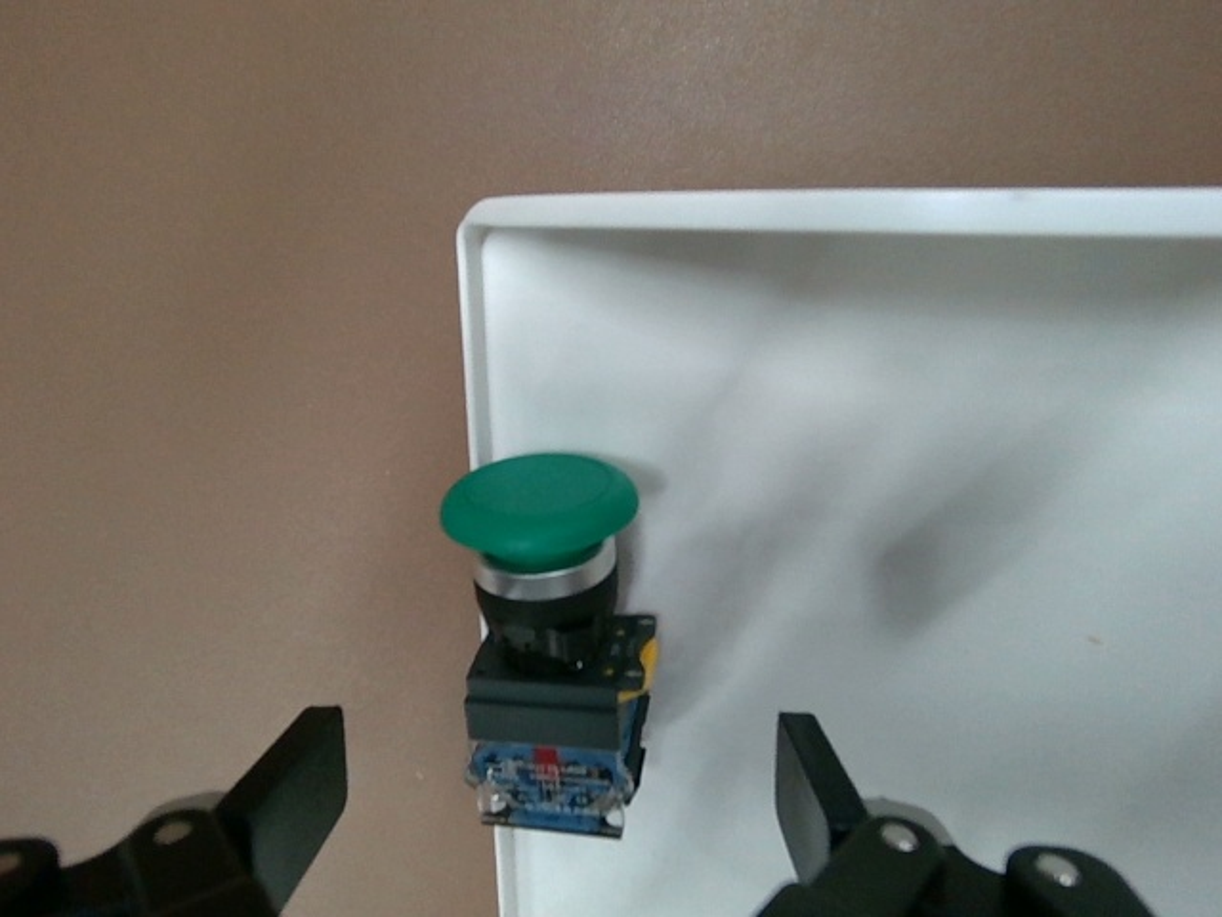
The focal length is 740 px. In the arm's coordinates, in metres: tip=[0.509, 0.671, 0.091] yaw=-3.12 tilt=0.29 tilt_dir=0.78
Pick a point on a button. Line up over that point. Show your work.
Button: at (548, 646)
Going straight down, the gripper lands at: (567, 730)
Gap right in the image ≈ -0.001 m
Gap up in the image ≈ 0.025 m
Image right, in the arm's axes = (cos(yaw), sin(yaw)) = (cos(-3.12), sin(-3.12)) = (-1.000, -0.022)
Image up, in the arm's axes = (-sin(yaw), cos(yaw)) = (0.022, -1.000)
Move = gap right · image right + gap up · image up = -0.001 · (-1.000, -0.022) + 0.025 · (0.022, -1.000) = (0.002, -0.025) m
Target = tip + move = (0.509, 0.671) + (0.002, -0.025) = (0.511, 0.646) m
Length of the move = √(0.002² + (-0.025)²) = 0.025 m
Lined up already (within 0.02 m)? 0.025 ≥ 0.02, so no
